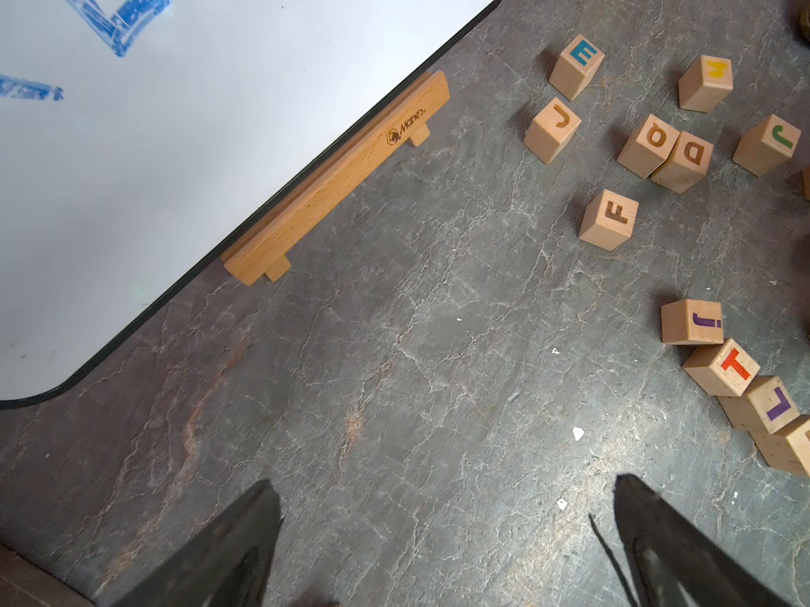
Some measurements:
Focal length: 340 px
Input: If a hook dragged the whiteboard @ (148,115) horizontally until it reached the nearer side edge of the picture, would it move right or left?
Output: left
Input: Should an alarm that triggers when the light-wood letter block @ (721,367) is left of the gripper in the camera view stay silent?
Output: yes
